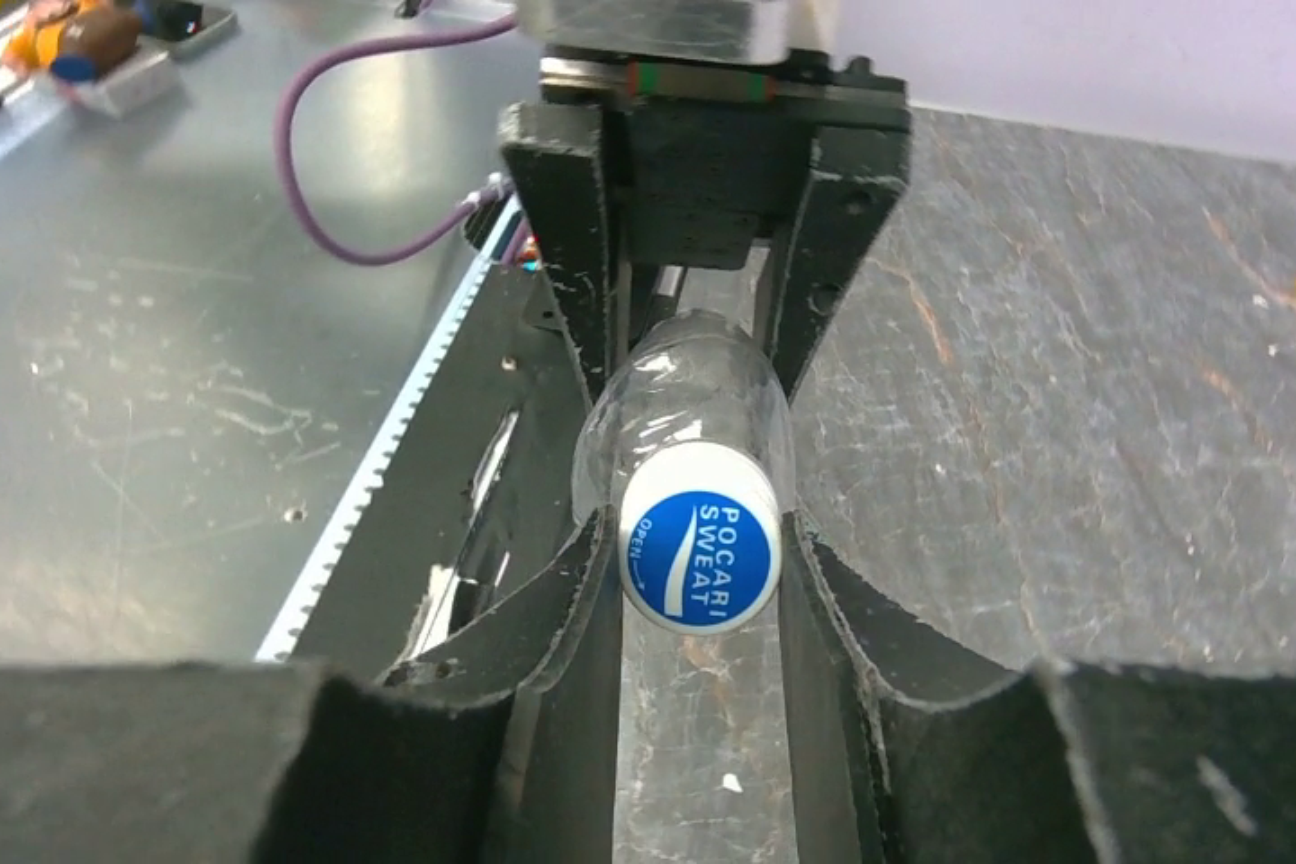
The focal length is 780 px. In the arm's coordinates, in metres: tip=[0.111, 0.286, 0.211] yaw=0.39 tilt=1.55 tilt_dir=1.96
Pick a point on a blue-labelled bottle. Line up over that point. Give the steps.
Blue-labelled bottle: pixel (683, 449)
Spot straight below the gripper: (706, 521)
Offset right in the picture ≈ -0.006 m
Offset up in the picture ≈ 0.012 m
Picture right, in the arm's axes = (cos(yaw), sin(yaw)) = (cos(0.39), sin(0.39)) = (0.925, 0.380)
Picture up, in the arm's axes = (-sin(yaw), cos(yaw)) = (-0.380, 0.925)
Move = offset right * picture right + offset up * picture up = -0.006 * (0.925, 0.380) + 0.012 * (-0.380, 0.925) = (-0.010, 0.009) m
Goal = tip + move = (0.111, 0.286) + (-0.010, 0.009) = (0.101, 0.295) m
Distance to move = sqrt((-0.010)^2 + 0.009^2) = 0.013 m
Lined up before the move (within 0.02 m)? 0.013 < 0.02, so yes
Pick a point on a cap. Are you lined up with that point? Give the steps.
Cap: pixel (699, 517)
Spot straight below the gripper: (706, 521)
Offset right in the picture ≈ -0.002 m
Offset up in the picture ≈ -0.004 m
Picture right, in the arm's axes = (cos(yaw), sin(yaw)) = (cos(0.39), sin(0.39)) = (0.925, 0.380)
Picture up, in the arm's axes = (-sin(yaw), cos(yaw)) = (-0.380, 0.925)
Move = offset right * picture right + offset up * picture up = -0.002 * (0.925, 0.380) + (-0.004) * (-0.380, 0.925) = (0.000, -0.004) m
Goal = tip + move = (0.111, 0.286) + (0.000, -0.004) = (0.111, 0.282) m
Distance to move = sqrt(0.000^2 + (-0.004)^2) = 0.004 m
Lined up (within 0.02 m)? 0.004 < 0.02, so yes
